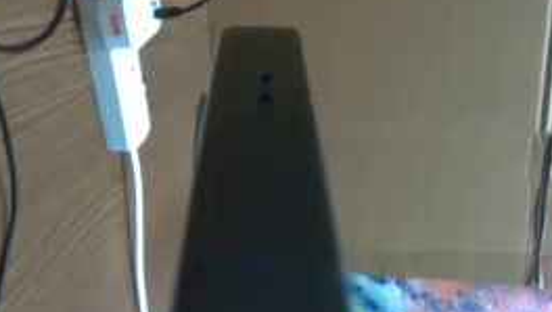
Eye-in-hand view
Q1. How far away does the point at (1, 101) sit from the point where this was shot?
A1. 43.9 centimetres

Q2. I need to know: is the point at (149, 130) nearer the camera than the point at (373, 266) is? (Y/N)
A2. Y

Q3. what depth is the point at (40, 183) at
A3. 52.0 centimetres

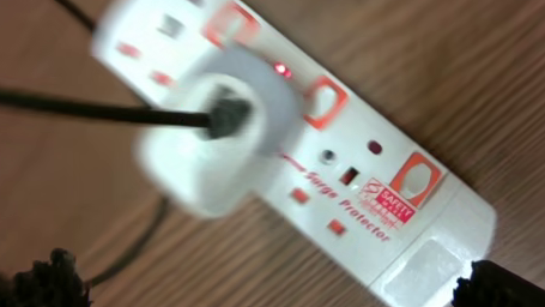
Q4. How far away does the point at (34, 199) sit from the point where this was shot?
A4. 24.0 centimetres

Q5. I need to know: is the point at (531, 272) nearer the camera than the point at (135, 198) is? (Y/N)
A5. Y

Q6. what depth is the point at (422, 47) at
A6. 18.1 centimetres

